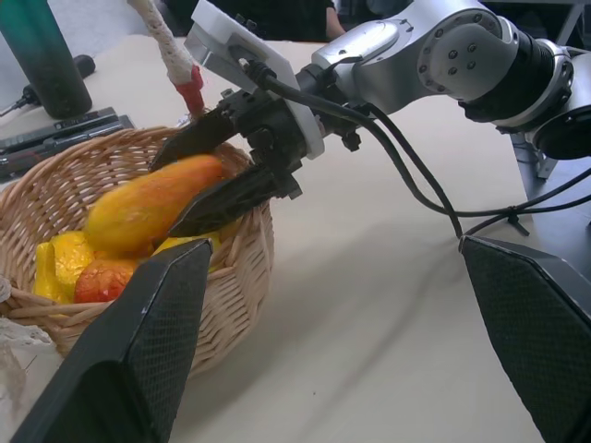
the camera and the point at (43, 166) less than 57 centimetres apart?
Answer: yes
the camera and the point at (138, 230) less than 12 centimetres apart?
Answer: no
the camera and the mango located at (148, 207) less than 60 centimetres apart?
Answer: yes
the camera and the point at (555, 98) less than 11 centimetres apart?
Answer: no
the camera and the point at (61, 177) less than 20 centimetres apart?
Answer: no
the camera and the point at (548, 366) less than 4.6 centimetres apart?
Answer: no
